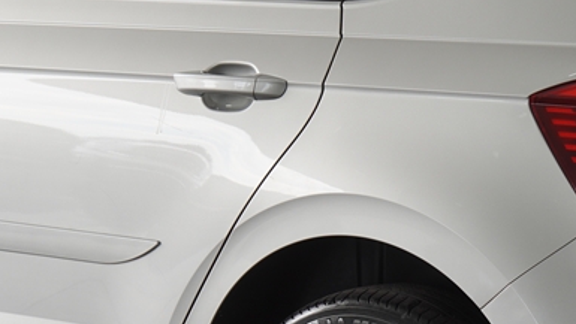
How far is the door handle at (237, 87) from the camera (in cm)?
441.5
